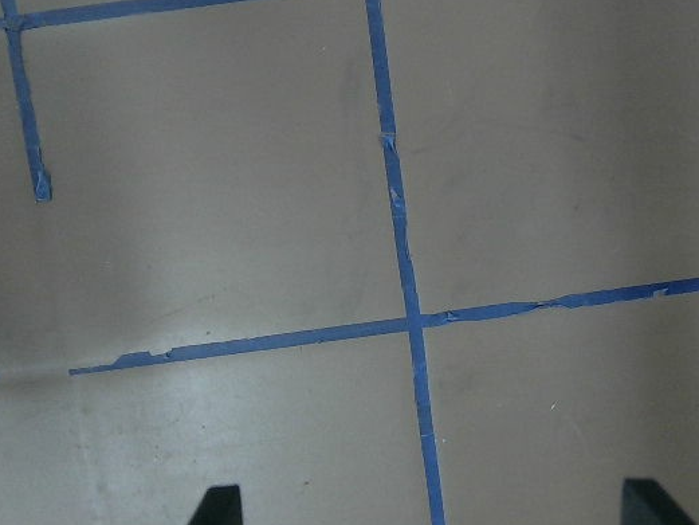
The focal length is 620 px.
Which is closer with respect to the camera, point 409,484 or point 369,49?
point 369,49

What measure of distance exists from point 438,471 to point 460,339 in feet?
0.336

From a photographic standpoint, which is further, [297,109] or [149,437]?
[149,437]

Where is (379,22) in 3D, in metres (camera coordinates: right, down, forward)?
(0.020, -0.163, 0.421)

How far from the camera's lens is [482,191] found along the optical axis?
1.417 feet

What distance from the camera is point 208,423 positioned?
0.459m

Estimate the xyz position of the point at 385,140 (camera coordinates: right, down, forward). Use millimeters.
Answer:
(25, -85, 430)

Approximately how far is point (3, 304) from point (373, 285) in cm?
26.2

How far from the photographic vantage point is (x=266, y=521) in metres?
0.467

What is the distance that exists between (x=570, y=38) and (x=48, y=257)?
393 millimetres

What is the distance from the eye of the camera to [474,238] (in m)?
0.436

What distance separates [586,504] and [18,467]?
1.389 ft

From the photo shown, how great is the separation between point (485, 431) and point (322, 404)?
12.1 centimetres

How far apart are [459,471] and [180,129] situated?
0.317m

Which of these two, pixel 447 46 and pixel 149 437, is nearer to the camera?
pixel 447 46

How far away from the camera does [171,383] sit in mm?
456

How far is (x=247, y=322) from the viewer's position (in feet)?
1.472

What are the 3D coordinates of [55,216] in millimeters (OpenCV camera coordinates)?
(-204, -32, 444)

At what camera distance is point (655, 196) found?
0.428m

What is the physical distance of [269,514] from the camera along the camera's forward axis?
46.6 cm

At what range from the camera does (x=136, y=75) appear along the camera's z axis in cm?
43.1
